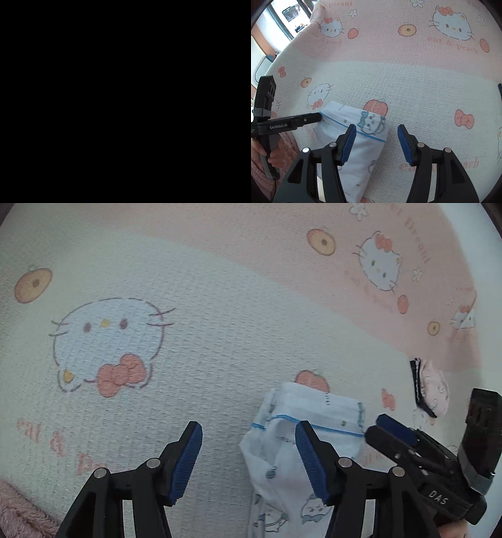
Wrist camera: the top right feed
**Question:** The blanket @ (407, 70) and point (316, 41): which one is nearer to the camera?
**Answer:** The blanket @ (407, 70), I think.

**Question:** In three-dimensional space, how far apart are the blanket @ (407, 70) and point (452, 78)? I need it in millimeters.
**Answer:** Straight line: 122 mm.

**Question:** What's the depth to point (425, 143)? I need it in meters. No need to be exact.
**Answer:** 0.15 m.

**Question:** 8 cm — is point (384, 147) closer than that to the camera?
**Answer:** No.

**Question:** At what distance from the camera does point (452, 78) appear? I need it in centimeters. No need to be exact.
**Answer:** It's about 18 cm away.

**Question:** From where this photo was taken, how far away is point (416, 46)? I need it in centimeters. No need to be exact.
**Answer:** Around 26 cm.

